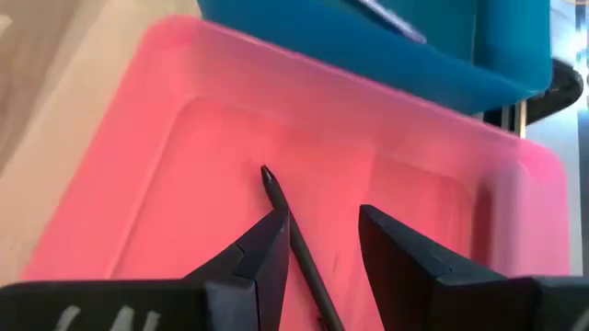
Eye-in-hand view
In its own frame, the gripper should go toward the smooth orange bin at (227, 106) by 2.5 in left and 0.8 in up.
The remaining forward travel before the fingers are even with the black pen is 2.3 in.
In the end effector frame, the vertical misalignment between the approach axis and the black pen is 3.4 in down.
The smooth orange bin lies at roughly 8.7 in from the camera.
